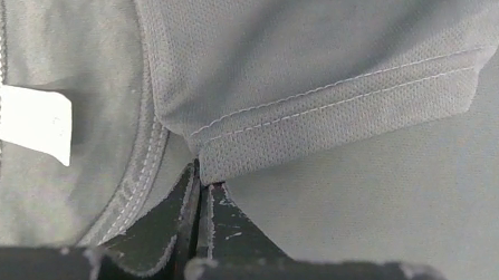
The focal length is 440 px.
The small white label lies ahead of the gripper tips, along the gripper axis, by 1.8 cm.
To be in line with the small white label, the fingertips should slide 6.1 cm left.
